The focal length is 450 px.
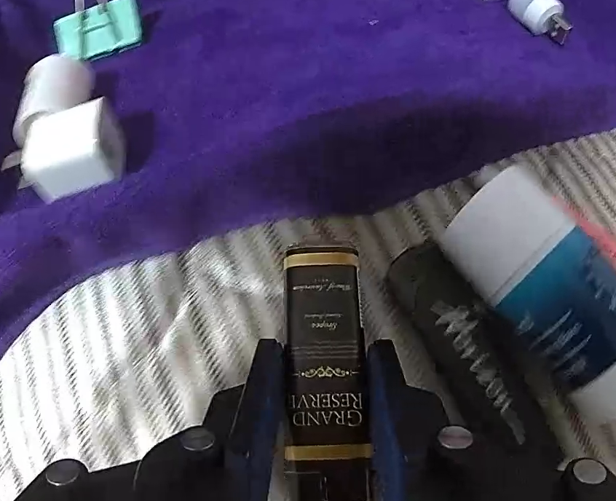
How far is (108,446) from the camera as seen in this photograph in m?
0.116

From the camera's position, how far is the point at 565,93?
13.4cm

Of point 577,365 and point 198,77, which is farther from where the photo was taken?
point 198,77

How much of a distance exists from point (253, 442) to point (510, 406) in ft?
0.234

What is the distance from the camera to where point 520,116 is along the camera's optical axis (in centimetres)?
13.8

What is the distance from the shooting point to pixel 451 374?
11.7 cm

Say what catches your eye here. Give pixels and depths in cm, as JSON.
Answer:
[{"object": "black box", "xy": [329, 383], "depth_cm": 11.5}]

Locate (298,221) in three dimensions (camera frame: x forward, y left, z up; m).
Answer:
(0.148, 0.003, 0.010)

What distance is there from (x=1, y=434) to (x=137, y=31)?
18.2 centimetres

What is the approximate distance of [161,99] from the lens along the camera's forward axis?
0.171 metres

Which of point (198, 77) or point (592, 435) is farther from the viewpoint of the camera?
point (198, 77)

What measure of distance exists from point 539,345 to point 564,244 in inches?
1.09

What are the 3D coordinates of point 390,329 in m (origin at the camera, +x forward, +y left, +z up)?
(0.131, -0.025, -0.024)

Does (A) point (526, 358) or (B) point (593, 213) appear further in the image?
(B) point (593, 213)

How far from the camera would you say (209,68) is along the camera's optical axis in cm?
17.9

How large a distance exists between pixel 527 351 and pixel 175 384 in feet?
0.336

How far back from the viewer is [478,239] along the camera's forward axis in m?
0.114

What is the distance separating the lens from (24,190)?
14.4cm
